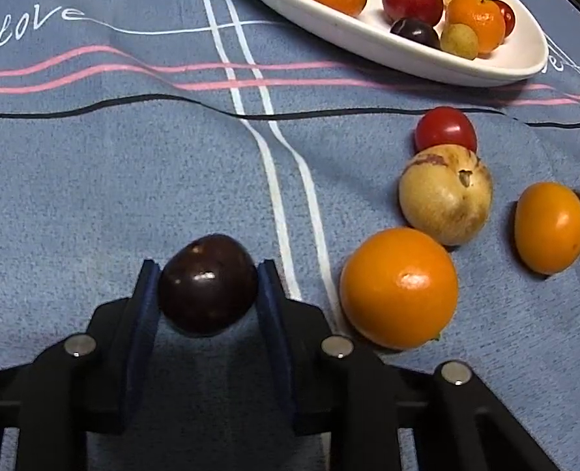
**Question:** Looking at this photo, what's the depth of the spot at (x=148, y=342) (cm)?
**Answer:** 9.4

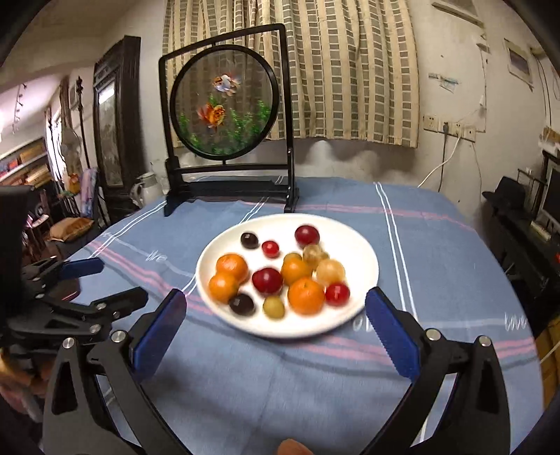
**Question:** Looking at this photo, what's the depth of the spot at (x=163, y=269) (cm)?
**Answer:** 32.3

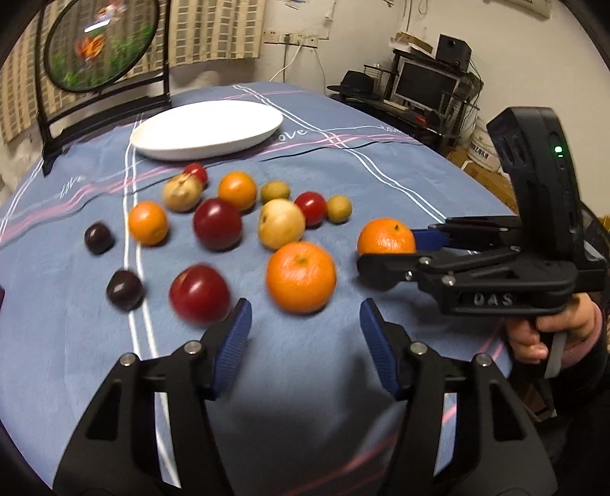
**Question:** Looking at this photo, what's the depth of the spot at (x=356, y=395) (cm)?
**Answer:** 11.2

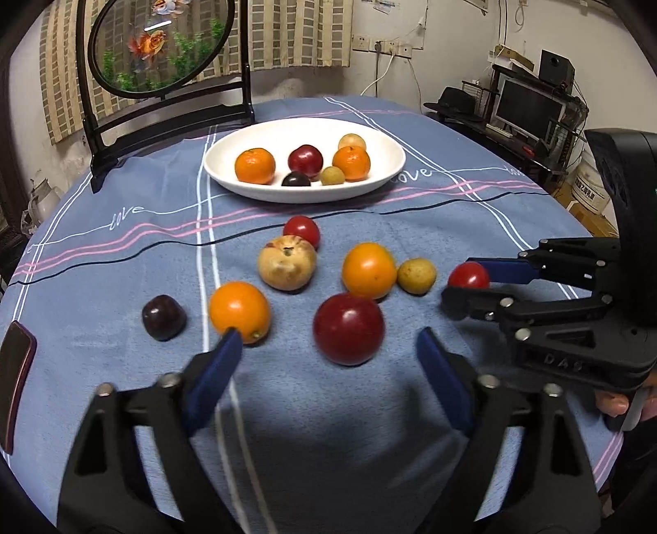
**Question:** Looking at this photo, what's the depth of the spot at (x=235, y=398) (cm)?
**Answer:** 12.1

